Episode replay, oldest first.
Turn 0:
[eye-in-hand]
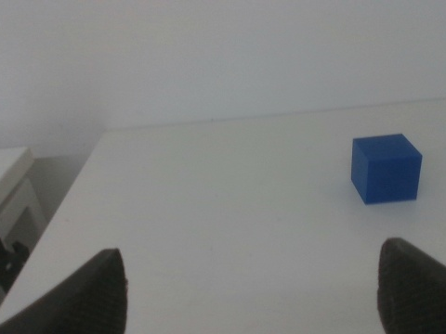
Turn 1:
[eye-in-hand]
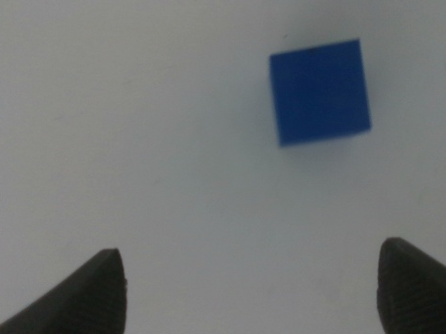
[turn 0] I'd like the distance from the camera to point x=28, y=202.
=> Approx. 639 mm
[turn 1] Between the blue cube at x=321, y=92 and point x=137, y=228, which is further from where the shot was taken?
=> Point x=137, y=228
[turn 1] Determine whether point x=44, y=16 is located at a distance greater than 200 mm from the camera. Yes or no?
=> Yes
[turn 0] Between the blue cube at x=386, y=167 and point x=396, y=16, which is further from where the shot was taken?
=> Point x=396, y=16
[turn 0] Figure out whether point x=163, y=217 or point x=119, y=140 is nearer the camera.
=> Point x=163, y=217
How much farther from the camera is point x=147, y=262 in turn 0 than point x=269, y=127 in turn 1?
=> 91 mm
